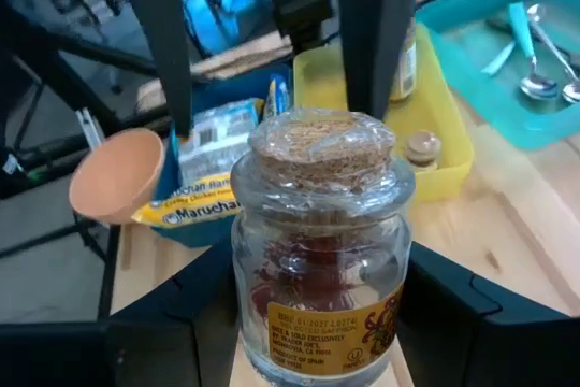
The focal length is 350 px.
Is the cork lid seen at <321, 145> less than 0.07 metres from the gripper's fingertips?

yep

